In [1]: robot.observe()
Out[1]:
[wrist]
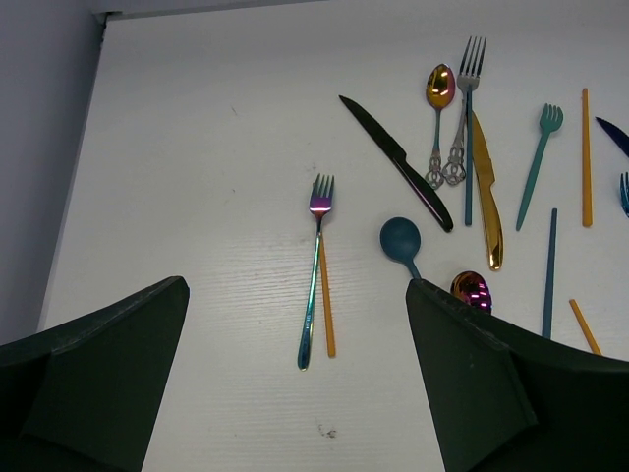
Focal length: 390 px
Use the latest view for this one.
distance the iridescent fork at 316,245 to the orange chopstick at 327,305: 6.4 centimeters
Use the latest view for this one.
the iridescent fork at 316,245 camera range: 40.0 centimeters
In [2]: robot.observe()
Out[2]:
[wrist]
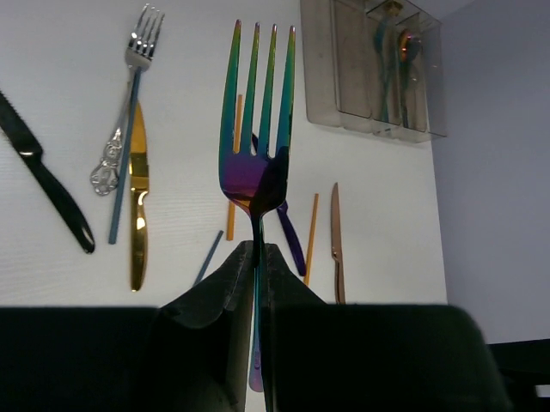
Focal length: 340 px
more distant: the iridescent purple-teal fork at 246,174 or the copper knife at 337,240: The copper knife
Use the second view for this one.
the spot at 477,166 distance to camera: 69.9 centimeters
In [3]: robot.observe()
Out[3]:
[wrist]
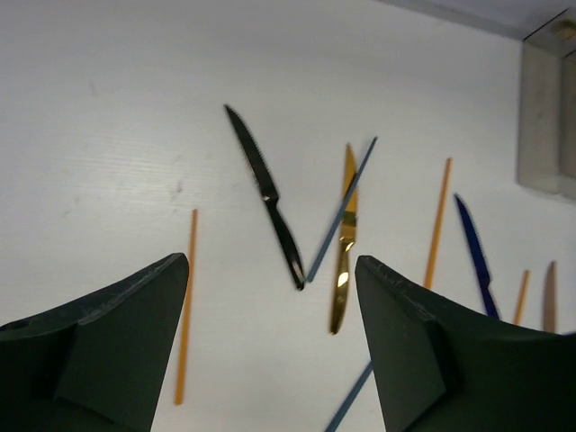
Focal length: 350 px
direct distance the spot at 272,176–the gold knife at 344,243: 10.9 centimeters
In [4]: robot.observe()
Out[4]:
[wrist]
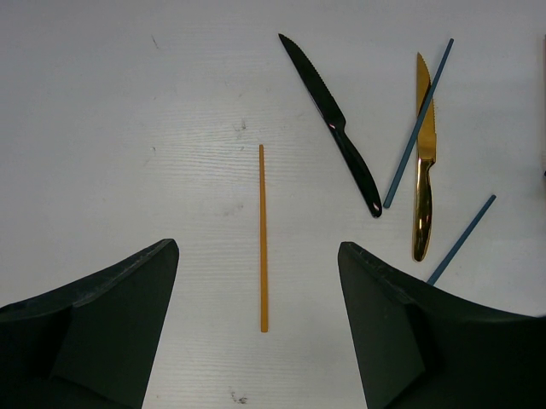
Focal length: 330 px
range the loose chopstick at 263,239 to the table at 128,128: 18.3 centimeters
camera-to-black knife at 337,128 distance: 34.1 centimeters
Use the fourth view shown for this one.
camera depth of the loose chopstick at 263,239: 33.7 centimeters
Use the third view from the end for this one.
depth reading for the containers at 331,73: 54.1 centimeters
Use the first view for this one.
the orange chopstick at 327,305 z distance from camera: 37.7 centimeters
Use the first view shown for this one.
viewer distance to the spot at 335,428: 33.7 centimeters
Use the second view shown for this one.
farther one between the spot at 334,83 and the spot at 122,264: The spot at 334,83
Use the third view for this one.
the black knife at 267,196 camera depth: 38.0 centimeters
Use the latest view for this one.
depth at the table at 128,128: 34.7 centimeters
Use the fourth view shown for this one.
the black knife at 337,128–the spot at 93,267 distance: 28.7 centimeters
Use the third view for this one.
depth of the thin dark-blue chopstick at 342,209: 40.1 centimeters
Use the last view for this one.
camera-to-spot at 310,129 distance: 34.4 centimeters
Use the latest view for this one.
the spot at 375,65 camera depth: 34.8 centimeters
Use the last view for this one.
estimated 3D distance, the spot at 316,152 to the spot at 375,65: 11.4 centimeters
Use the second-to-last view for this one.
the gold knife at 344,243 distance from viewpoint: 39.6 centimeters
